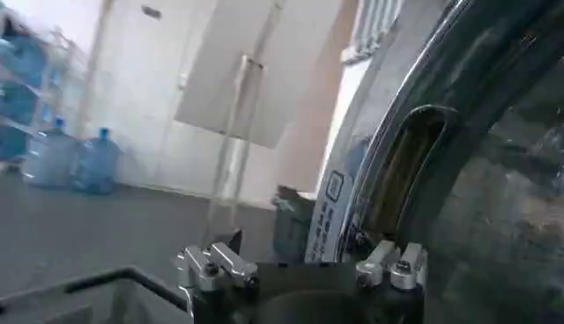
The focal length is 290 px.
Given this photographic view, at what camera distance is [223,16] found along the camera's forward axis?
1.172 meters

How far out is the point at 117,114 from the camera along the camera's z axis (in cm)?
264.0

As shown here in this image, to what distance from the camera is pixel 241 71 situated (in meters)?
1.310

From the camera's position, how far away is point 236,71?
4.307ft

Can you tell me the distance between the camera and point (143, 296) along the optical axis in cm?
69.5

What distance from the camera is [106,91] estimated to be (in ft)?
8.432

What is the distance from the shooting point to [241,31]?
4.061 feet

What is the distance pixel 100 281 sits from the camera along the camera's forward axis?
27.55 inches

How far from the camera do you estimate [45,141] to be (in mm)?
2054
